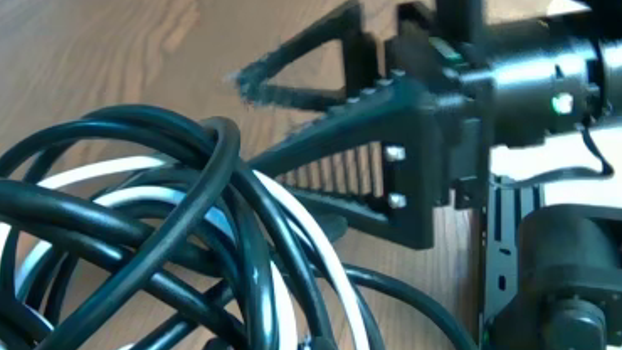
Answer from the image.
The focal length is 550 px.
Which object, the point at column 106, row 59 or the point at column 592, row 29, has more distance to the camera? the point at column 106, row 59
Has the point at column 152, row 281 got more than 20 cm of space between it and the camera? no
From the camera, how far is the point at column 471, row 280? approximately 52 cm
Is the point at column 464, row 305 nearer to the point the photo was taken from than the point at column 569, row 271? no
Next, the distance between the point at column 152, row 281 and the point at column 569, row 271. approximately 30 cm
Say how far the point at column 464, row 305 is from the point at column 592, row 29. approximately 32 cm
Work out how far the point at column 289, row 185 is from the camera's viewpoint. approximately 22 cm
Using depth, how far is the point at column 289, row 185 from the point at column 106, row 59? approximately 51 cm
